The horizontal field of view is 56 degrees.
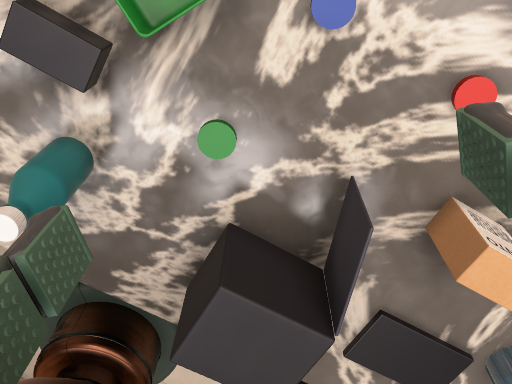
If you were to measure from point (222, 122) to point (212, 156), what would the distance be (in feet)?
0.14

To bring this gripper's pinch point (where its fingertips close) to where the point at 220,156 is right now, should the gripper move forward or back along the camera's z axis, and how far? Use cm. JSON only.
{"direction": "forward", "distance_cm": 37.0}

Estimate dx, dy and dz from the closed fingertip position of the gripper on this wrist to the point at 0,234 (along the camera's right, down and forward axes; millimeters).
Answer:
(-224, 38, 246)

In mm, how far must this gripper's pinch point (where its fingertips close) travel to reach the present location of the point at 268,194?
401

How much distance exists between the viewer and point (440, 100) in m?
0.52

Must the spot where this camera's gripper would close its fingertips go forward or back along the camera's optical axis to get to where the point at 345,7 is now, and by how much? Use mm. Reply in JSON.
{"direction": "forward", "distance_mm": 297}

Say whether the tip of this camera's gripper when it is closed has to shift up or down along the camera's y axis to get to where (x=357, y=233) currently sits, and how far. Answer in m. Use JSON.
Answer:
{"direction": "down", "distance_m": 0.043}

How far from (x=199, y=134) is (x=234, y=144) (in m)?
0.04

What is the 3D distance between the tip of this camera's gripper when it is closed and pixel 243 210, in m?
0.41

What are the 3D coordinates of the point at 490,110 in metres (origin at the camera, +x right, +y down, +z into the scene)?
(0.071, -0.025, 0.145)

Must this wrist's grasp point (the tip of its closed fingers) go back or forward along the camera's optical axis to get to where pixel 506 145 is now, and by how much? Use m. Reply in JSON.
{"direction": "back", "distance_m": 0.044}

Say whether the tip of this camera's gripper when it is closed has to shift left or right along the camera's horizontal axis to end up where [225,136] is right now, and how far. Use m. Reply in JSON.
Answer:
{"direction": "left", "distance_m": 0.035}

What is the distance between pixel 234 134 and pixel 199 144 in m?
0.04

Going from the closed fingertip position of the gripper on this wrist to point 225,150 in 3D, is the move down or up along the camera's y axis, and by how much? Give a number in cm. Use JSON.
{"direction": "up", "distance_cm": 4.6}

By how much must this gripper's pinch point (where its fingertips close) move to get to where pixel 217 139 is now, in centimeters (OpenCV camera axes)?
(-4.4, -5.7, 36.1)

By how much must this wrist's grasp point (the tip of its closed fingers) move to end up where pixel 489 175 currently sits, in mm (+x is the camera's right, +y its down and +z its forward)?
(68, -4, -28)

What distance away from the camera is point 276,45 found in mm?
495

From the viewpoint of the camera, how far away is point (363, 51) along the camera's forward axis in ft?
1.62

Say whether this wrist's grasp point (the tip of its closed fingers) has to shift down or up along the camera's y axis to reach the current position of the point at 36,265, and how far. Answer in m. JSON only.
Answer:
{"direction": "down", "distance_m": 0.024}

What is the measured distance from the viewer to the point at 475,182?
0.503 feet
